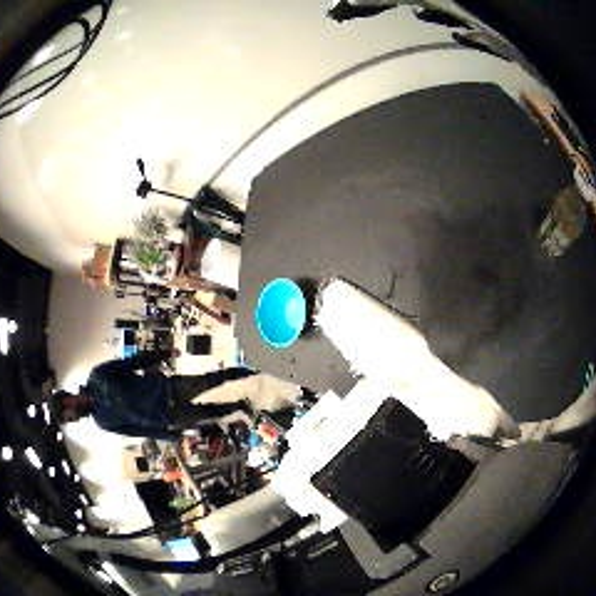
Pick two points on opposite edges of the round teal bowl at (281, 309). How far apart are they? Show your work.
Actual size ≈ 14.4 cm
Edges: (256, 304), (303, 320)
Size in pixels = √((303 − 256)² + (320 − 304)²) = 50 px
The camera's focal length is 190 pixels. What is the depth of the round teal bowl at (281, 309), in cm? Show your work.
Depth = focal length × actual size / size in pixels = 190 × 14.4 / 50 = 54.7 cm
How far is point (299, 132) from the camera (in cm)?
63.4
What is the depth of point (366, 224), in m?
0.43
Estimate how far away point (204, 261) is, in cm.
131.5
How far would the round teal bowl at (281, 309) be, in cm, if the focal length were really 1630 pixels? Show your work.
Depth = focal length × actual size / size in pixels = 1630 × 14.4 / 50 = 469.4 cm
